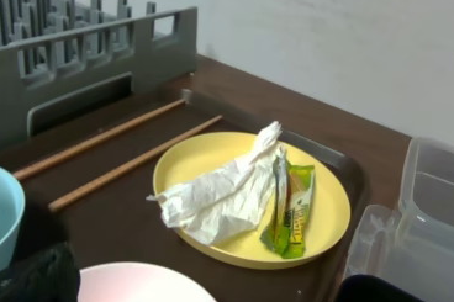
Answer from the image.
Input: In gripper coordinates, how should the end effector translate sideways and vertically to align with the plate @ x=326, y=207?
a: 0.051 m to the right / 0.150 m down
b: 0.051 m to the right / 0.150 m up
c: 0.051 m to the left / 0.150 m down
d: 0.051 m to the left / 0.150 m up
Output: a
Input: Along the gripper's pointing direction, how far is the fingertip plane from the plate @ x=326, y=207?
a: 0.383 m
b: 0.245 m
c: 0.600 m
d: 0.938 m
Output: b
